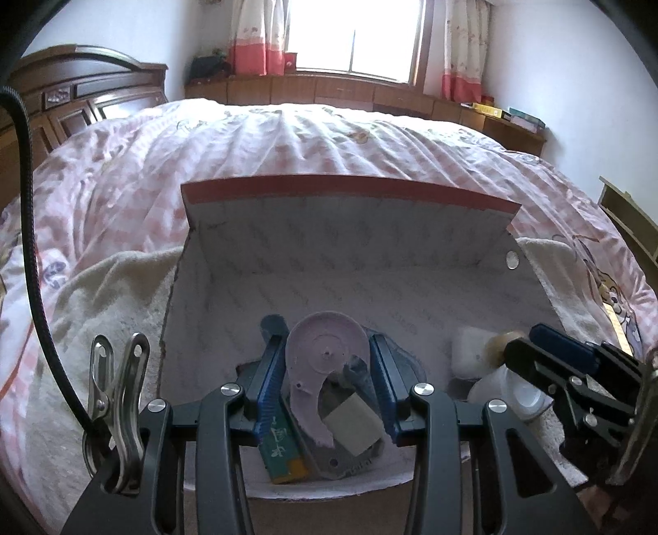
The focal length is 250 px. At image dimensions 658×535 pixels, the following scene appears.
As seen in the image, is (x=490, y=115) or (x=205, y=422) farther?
(x=490, y=115)

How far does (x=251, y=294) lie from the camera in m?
0.195

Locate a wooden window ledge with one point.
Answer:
(329,91)

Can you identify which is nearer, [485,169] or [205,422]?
[205,422]

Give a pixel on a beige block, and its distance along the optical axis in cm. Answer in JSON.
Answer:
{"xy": [354, 424], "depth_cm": 11.6}

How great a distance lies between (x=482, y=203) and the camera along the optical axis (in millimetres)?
176

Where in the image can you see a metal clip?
[119,395]

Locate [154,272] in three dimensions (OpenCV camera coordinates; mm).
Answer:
(-162, -4, 195)

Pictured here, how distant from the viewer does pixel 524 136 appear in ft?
4.892

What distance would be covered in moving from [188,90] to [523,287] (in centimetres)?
252.7

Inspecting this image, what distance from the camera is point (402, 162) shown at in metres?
0.369

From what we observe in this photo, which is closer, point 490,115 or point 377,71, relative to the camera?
point 490,115

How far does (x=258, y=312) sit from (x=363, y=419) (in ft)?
0.361

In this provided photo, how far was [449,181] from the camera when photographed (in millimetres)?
347

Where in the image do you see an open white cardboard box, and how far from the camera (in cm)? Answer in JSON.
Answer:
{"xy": [288, 264], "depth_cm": 20.5}

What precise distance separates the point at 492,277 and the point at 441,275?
0.209 ft

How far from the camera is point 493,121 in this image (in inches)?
63.20

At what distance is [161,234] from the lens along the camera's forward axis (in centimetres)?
24.0

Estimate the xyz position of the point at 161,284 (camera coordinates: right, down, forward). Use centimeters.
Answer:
(-15.2, 0.7, 19.2)

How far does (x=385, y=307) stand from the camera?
0.654 ft

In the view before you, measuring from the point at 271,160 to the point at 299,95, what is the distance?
1.990 m

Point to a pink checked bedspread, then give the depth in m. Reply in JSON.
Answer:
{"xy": [288, 140], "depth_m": 0.360}
